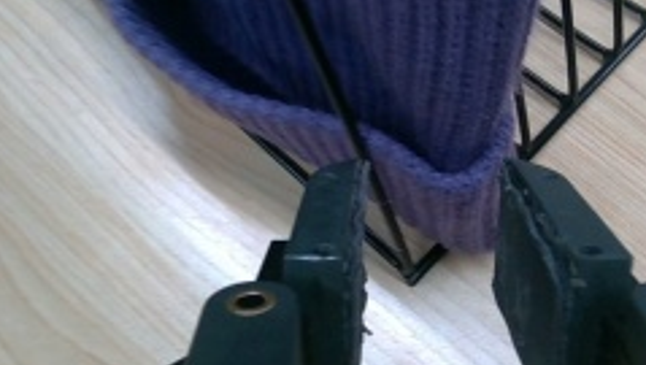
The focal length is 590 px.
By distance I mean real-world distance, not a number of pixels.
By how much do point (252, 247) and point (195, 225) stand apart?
21 mm

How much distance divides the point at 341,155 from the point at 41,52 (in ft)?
0.476

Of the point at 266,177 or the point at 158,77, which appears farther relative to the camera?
the point at 158,77

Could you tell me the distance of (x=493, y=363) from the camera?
0.181 meters

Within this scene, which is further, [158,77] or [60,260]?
[158,77]

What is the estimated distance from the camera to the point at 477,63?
0.407 ft

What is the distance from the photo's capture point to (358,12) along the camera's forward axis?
0.422 feet

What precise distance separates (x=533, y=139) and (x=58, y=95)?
0.592 feet

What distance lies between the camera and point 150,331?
19.2cm

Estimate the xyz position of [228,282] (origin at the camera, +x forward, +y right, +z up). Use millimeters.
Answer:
(197, -30, -33)

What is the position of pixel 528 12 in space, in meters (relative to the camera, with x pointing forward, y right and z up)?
(0.116, 0.042, 0.035)

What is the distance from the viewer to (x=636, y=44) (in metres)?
0.230

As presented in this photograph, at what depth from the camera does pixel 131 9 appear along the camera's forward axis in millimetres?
190

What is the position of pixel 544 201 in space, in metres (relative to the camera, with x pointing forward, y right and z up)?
(0.079, 0.031, -0.003)

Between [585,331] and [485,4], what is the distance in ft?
0.227

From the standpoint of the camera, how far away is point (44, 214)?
0.211 meters

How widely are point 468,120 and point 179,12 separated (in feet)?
0.389

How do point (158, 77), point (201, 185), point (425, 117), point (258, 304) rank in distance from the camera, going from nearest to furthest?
point (258, 304) < point (425, 117) < point (201, 185) < point (158, 77)

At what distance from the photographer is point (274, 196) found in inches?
8.28

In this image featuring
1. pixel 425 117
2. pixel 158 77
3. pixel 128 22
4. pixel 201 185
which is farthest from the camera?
pixel 158 77

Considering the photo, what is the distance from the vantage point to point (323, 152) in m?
0.171

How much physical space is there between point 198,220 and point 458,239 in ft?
0.295
